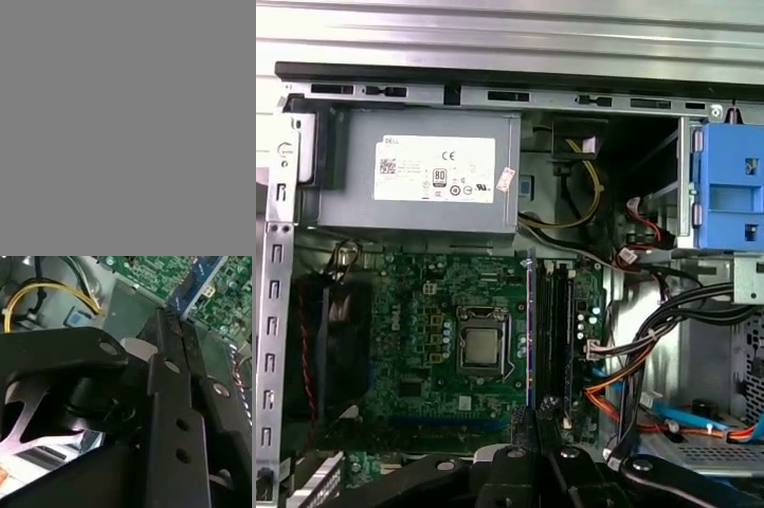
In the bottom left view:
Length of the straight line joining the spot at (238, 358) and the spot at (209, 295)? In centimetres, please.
6.6
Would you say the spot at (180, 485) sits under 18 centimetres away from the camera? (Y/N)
Y
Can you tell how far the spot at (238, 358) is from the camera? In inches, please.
16.2
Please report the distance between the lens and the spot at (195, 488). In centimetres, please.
8.1
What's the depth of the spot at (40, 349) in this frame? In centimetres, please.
10.3
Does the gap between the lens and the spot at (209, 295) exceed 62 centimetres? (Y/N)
N
